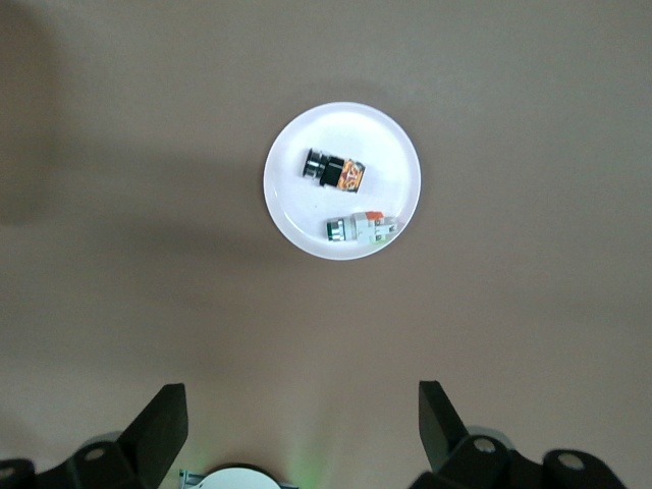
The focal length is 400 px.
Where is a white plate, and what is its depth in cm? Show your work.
Pixel: (344, 129)
Edges: (342, 102), (342, 259)
Span in the image = 259 − 102 = 157 px
Actual span ≈ 18.4 cm
Distance = focal length × actual span ÷ span in the image = 400 × 18.4 ÷ 157 = 46.9 cm
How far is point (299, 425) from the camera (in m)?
0.587
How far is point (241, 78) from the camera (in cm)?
44.4
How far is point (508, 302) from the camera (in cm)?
53.0
